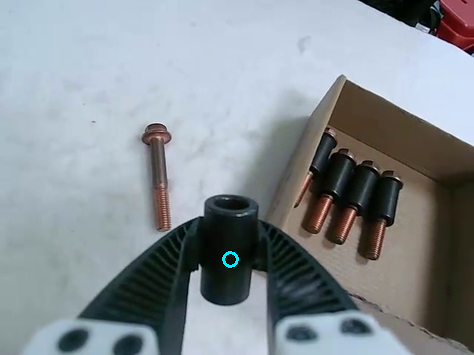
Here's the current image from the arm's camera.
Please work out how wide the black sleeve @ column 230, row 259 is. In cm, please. 2.0 cm
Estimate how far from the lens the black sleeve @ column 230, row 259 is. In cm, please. 12.1 cm
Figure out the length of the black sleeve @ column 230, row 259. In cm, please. 4.2 cm
